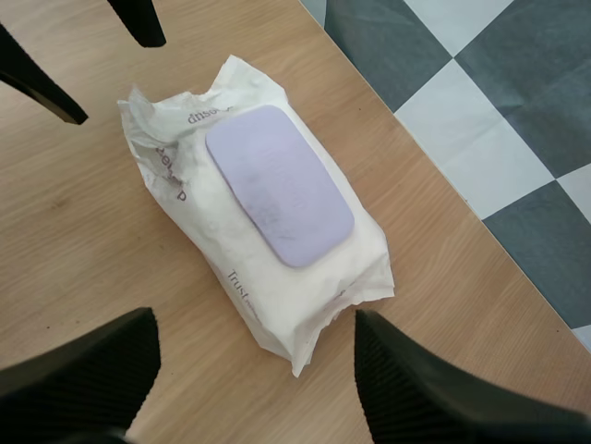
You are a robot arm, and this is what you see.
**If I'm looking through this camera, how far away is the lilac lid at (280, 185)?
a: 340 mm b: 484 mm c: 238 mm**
c

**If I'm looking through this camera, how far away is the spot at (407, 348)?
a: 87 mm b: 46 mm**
a

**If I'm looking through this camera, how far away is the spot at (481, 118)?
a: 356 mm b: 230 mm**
a

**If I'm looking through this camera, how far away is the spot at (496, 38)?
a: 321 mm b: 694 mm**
a

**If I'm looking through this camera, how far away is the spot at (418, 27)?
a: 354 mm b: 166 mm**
a

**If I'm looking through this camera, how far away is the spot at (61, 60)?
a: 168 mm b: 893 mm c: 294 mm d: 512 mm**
c

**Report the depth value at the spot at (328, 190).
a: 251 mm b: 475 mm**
a

